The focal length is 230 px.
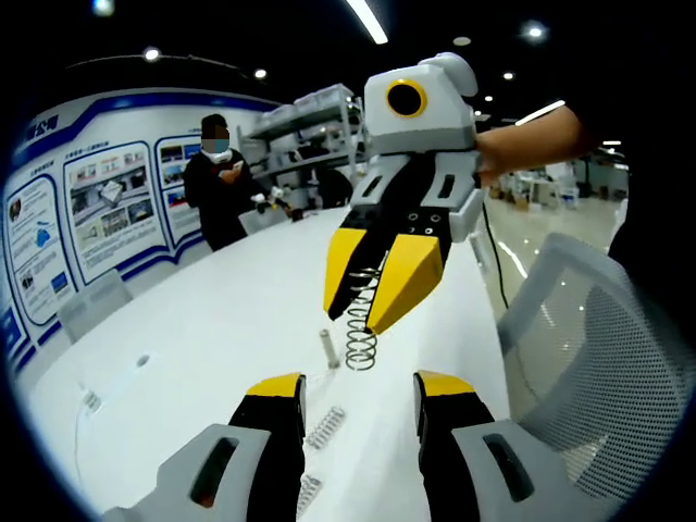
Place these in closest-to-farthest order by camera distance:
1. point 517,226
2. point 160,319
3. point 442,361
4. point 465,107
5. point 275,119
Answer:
point 465,107
point 442,361
point 160,319
point 275,119
point 517,226

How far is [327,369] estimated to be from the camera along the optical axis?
0.280 m

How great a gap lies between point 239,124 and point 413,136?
3126mm

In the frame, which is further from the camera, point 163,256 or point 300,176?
point 300,176

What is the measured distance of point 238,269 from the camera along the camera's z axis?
72.6cm

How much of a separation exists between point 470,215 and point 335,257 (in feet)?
0.249

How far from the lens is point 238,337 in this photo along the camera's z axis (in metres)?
0.363

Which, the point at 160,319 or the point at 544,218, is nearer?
the point at 160,319

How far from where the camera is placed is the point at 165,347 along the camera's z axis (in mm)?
338

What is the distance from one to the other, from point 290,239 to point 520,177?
4.839 meters

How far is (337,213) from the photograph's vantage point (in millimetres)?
1462

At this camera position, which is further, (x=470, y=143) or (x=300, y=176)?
(x=300, y=176)

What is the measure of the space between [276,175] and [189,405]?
3134mm

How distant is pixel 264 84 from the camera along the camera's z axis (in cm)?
250.9

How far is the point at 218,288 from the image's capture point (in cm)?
59.0

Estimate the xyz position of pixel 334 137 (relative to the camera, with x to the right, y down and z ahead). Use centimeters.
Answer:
(-21.6, -134.8, 214.5)

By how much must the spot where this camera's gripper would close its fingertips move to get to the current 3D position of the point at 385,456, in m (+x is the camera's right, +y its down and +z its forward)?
(0.025, 0.117, 0.042)

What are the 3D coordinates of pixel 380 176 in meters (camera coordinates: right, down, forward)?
(0.017, -0.062, 0.152)

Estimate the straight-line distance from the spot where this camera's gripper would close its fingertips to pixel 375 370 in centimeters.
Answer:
17.0

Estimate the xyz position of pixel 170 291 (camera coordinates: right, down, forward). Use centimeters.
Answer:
(-66.7, 9.3, 63.2)

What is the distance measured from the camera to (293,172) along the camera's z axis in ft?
9.976

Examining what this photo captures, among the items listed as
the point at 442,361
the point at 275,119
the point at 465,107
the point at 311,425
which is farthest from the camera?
the point at 275,119

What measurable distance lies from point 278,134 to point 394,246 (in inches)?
125.04

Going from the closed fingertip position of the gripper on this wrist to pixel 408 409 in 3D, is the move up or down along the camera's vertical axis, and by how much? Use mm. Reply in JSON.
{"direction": "down", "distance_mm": 92}

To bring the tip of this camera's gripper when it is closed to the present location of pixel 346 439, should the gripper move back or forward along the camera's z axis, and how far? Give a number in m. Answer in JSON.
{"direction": "forward", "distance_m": 0.066}

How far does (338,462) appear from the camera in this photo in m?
0.157

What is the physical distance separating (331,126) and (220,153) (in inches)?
92.74
